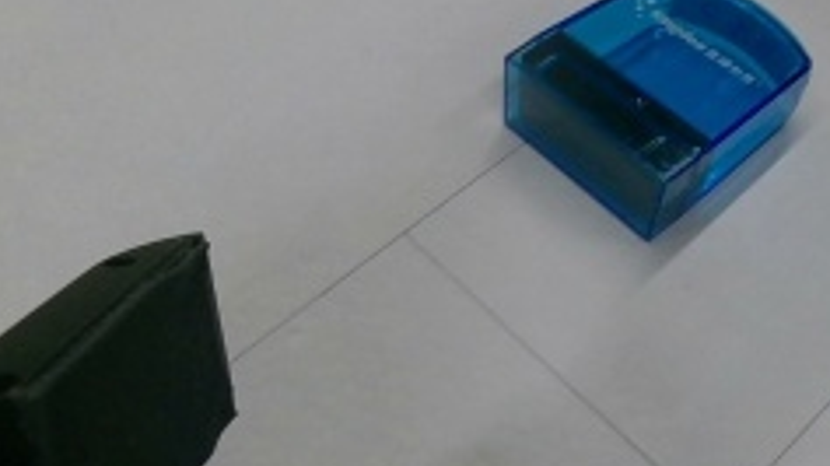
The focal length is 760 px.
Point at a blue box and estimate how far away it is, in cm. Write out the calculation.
Location: (656, 85)
Endpoints: (581, 10), (737, 166)
Size in pixels = √((737 - 581)² + (166 - 10)²) = 221 px
Actual size ≈ 5.2 cm
Distance = focal length · actual size / size in pixels = 760 · 5.2 / 221 = 17.9 cm
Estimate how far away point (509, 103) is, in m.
0.18
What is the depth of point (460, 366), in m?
0.16
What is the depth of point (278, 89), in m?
0.20
